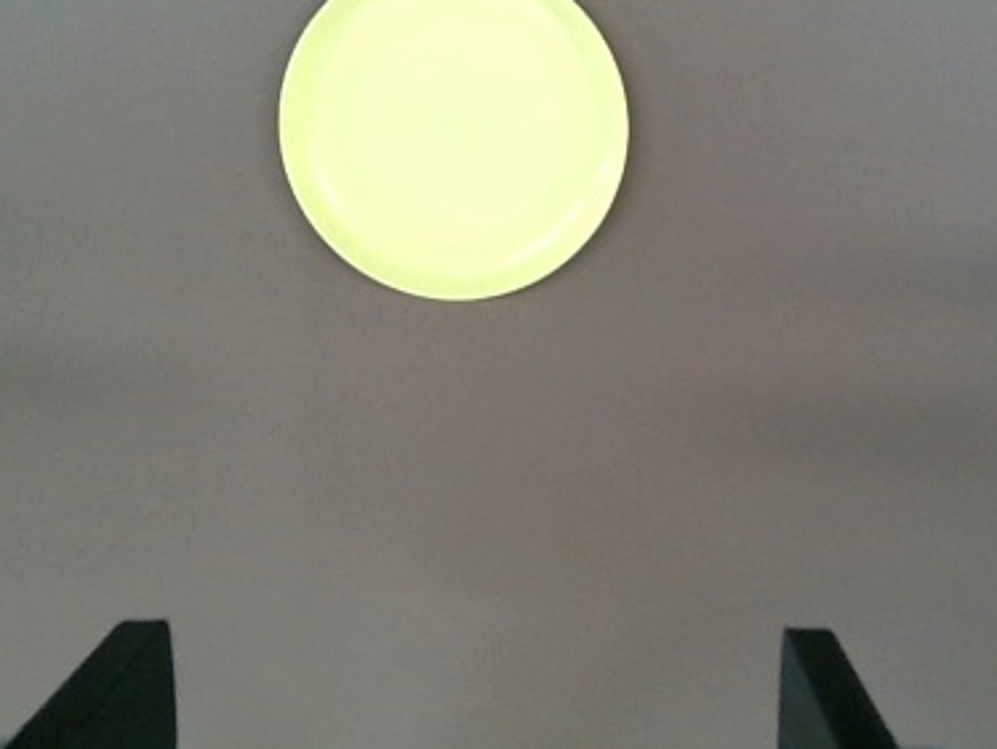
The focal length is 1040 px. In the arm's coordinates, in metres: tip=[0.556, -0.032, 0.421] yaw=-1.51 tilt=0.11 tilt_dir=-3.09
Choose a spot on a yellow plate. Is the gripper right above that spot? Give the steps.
Yellow plate: pixel (451, 115)
Spot straight below the gripper: (528, 214)
Error right in the image ≈ -0.041 m
Error up in the image ≈ 0.055 m
Image right, in the arm's axes = (cos(yaw), sin(yaw)) = (cos(-1.51), sin(-1.51)) = (0.061, -0.998)
Image up, in the arm's axes = (-sin(yaw), cos(yaw)) = (0.998, 0.061)
Move = error right × image right + error up × image up = -0.041 × (0.061, -0.998) + 0.055 × (0.998, 0.061) = (0.052, 0.044) m
Target = tip + move = (0.556, -0.032) + (0.052, 0.044) = (0.608, 0.012) m
Length of the move = √(0.052² + 0.044²) = 0.068 m
Lined up (within 0.02 m)? 0.068 ≥ 0.02, so no
